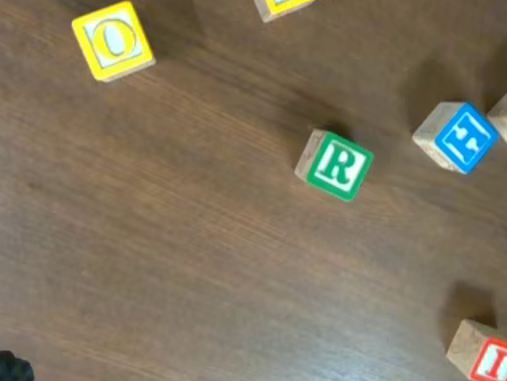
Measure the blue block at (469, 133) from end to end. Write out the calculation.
Physical span ≈ 3.1 cm
Edges: (447, 157), (485, 118)
Span in the image = √((485 − 447)² + (157 − 118)²) = 54 px
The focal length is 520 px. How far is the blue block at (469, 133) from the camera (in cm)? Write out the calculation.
Distance = focal length × physical span / span in the image = 520 × 3.1 / 54 = 29.9 cm
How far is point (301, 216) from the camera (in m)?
0.319
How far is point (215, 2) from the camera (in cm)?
28.8
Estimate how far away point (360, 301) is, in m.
0.336
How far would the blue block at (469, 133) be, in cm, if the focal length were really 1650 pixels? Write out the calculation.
Distance = focal length × physical span / span in the image = 1650 × 3.1 / 54 = 94.7 cm
